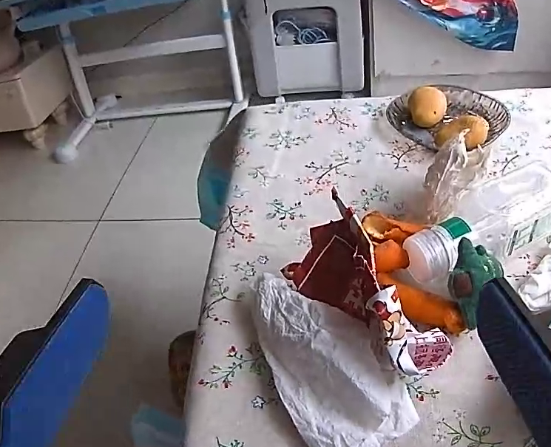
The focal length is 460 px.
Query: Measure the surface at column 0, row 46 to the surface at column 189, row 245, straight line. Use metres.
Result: About 1.013 m
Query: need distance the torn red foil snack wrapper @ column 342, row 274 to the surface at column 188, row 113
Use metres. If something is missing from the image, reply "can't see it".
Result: About 1.370 m
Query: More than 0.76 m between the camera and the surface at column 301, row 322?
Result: No
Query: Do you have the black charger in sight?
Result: No
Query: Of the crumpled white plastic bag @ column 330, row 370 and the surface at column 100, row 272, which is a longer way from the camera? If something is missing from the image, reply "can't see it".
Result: The surface at column 100, row 272
